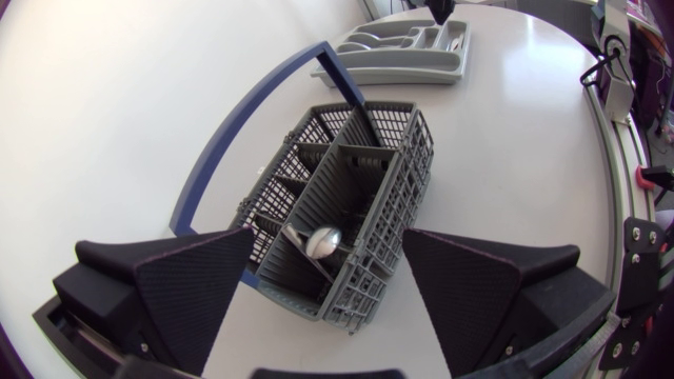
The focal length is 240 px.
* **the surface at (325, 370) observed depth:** 20.3 centimetres
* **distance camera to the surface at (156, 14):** 43.7 centimetres
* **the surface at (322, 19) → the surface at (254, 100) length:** 99.7 centimetres
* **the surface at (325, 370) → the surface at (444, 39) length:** 65.9 centimetres
